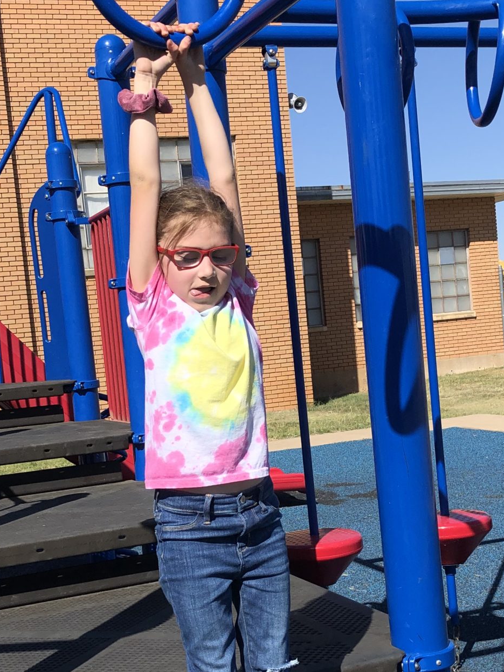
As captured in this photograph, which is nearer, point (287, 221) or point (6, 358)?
point (287, 221)

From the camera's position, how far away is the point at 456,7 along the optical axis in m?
3.35

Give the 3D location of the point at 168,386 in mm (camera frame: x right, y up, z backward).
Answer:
(-167, -103, -2113)

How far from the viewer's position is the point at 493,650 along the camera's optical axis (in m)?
4.42

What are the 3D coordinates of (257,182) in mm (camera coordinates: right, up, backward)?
(83, 2183, -15417)

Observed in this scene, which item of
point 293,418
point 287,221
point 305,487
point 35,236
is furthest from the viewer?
point 293,418

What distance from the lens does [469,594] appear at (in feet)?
17.7

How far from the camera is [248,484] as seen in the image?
2.10 meters

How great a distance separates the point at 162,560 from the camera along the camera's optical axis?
2.10 meters

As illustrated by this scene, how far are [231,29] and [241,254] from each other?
0.59m

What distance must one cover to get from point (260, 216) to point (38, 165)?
3185mm

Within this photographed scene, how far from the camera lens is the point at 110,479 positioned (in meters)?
4.23

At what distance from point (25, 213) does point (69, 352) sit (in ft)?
30.0

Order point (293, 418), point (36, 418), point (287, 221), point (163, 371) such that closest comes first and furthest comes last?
point (163, 371) → point (287, 221) → point (36, 418) → point (293, 418)

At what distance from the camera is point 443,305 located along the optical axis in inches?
796

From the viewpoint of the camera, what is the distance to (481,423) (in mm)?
12443

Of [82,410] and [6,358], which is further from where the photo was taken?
[6,358]

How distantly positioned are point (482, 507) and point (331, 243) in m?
10.9

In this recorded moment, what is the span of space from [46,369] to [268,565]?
4287 mm

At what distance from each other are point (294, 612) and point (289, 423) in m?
10.9

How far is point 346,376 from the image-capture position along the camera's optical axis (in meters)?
18.2

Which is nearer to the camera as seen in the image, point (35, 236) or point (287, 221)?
point (287, 221)

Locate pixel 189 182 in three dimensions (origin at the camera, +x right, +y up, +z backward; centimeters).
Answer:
(-13, 32, -226)
